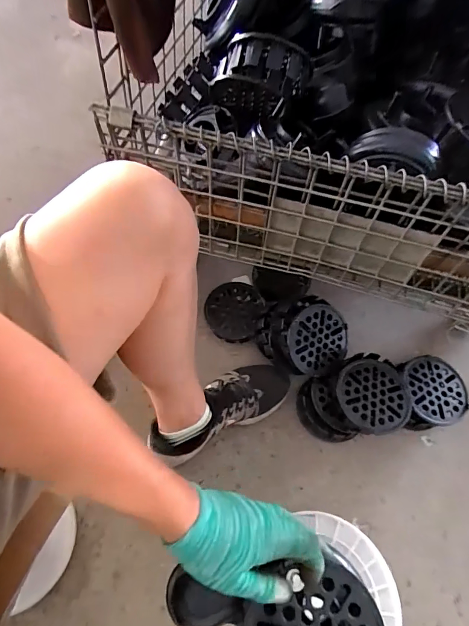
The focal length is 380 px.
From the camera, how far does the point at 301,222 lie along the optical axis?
58.9 centimetres

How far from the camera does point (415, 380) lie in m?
0.728

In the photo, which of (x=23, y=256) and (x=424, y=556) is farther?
(x=424, y=556)

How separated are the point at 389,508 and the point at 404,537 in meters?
0.050

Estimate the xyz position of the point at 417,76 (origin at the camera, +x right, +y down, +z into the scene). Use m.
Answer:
(0.324, -0.418, 0.671)

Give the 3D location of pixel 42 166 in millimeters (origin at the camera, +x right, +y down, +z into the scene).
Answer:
(-676, -517, 1333)

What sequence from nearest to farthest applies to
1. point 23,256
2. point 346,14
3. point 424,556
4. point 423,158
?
point 23,256
point 423,158
point 346,14
point 424,556

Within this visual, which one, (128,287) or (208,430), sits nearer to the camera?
(128,287)

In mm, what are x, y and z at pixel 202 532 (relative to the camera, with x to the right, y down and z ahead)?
(-30, 200, 347)

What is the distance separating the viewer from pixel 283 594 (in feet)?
1.193

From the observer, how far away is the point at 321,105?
58.1cm

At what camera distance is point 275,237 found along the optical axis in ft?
2.088

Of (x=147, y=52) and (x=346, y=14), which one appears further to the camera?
(x=346, y=14)

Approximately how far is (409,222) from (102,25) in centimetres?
47.9

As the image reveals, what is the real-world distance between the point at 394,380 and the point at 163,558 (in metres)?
0.515

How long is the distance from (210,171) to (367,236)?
25.4 centimetres

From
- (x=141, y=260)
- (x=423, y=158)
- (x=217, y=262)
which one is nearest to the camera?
(x=141, y=260)

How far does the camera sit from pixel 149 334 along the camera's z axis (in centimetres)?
45.3

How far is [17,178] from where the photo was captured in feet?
4.278

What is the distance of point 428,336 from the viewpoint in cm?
81.4

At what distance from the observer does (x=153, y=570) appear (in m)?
0.647

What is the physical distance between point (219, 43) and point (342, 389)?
26.30 inches

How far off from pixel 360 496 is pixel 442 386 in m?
0.259
